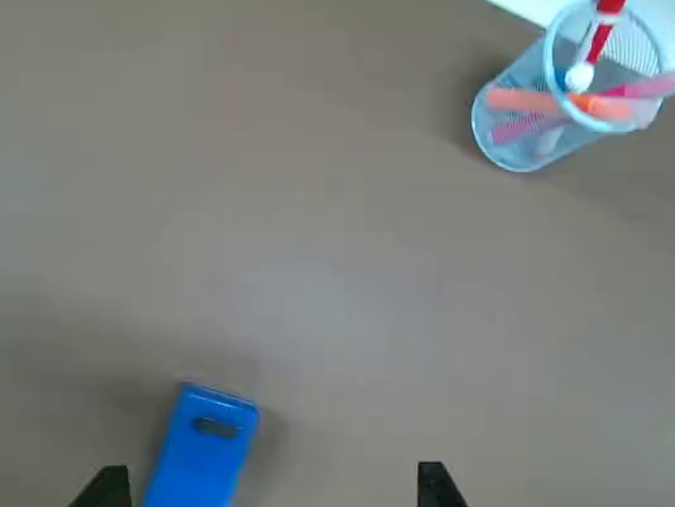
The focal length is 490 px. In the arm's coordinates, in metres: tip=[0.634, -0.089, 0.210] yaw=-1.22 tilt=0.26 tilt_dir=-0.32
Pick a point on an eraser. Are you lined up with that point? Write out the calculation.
Eraser: at (201, 474)
Where the gripper would land: (250, 395)
Error right in the image ≈ -0.032 m
Error up in the image ≈ -0.047 m
Image right, in the arm's axes = (cos(yaw), sin(yaw)) = (cos(-1.22), sin(-1.22)) = (0.344, -0.939)
Image up, in the arm's axes = (-sin(yaw), cos(yaw)) = (0.939, 0.344)
Move = error right × image right + error up × image up = -0.032 × (0.344, -0.939) + (-0.047) × (0.939, 0.344) = (-0.055, 0.014) m
Target = tip + move = (0.634, -0.089) + (-0.055, 0.014) = (0.579, -0.075) m
Distance to move = √((-0.055)² + 0.014²) = 0.057 m
Lined up (within 0.02 m)? 0.057 ≥ 0.02, so no
